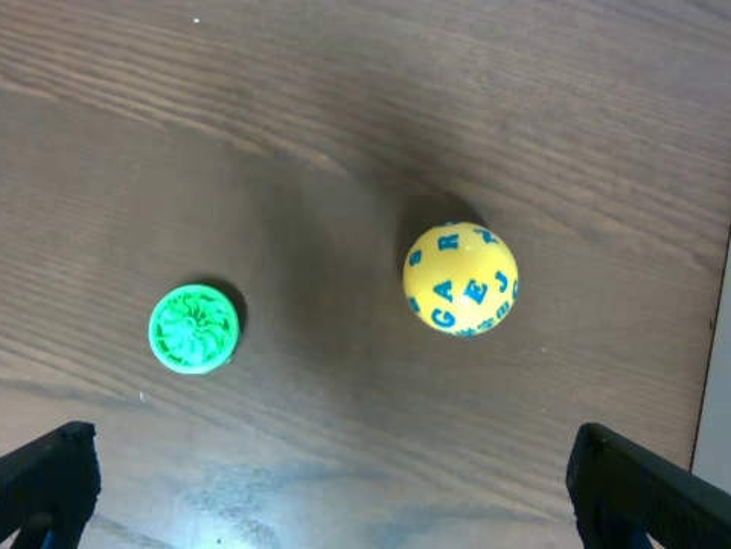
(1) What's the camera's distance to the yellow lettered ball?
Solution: 26.3 cm.
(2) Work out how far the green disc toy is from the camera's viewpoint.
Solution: Roughly 28.6 cm from the viewpoint.
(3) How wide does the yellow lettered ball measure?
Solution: My estimate is 6.2 cm.
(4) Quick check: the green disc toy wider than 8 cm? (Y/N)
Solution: N
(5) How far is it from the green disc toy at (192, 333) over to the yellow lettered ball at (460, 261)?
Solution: Around 15.6 cm, point to point.
